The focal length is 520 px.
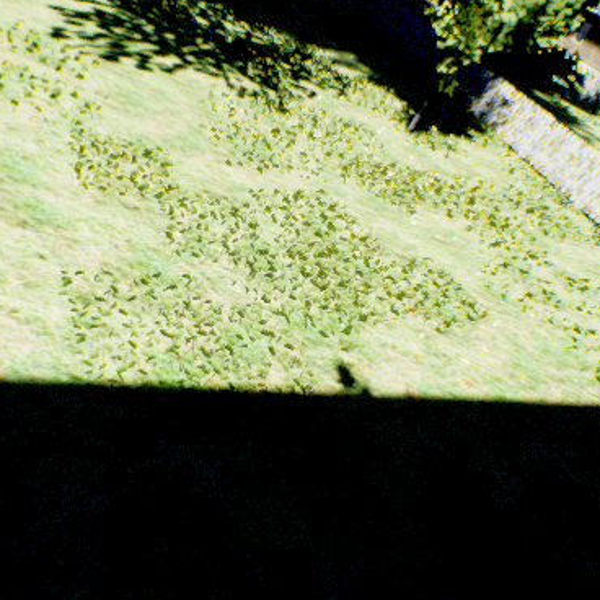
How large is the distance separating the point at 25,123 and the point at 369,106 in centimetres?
880

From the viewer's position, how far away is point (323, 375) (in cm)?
531

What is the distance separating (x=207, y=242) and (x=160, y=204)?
77cm

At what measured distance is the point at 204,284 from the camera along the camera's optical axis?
5514 millimetres

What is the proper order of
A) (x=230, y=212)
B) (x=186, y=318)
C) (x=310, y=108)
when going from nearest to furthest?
(x=186, y=318) → (x=230, y=212) → (x=310, y=108)

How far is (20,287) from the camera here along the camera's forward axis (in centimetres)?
440

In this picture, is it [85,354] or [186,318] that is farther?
[186,318]

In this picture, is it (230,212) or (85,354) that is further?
(230,212)

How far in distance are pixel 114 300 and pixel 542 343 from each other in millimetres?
5997

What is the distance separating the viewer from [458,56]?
10.7 m

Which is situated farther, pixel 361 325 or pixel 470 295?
pixel 470 295

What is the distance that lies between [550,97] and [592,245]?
65.2 feet

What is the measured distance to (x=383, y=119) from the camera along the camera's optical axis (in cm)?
1274

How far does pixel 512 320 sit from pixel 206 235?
15.4ft

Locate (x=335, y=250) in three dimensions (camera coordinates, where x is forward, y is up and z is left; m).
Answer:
(7.08, 0.68, -0.45)

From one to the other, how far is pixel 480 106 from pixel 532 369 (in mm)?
12285

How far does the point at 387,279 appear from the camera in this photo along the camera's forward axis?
7.23 m

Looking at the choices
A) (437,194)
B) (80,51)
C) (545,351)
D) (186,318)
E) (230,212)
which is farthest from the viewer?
(437,194)

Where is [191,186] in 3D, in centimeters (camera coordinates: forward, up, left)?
(681, 152, 147)

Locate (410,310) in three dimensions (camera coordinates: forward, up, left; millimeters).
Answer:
(6876, -122, -1390)

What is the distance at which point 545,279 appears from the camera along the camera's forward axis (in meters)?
9.56

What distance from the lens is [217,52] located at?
11893 millimetres

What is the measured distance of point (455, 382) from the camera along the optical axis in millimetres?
6200
